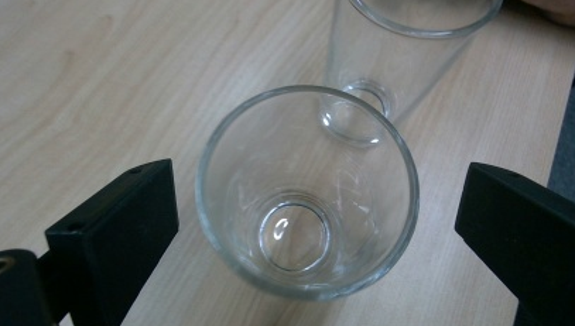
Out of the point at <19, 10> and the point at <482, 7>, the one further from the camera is the point at <19, 10>.
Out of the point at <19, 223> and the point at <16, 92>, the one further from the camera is the point at <16, 92>.
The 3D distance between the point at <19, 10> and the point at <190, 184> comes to 21.6 centimeters.
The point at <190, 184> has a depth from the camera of 20.0 centimeters.
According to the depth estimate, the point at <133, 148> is 20.8 centimeters from the camera.
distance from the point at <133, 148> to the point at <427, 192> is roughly 19.8 centimeters
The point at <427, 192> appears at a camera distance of 20.0 centimeters.
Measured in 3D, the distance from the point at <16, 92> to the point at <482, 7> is 29.4 centimeters.
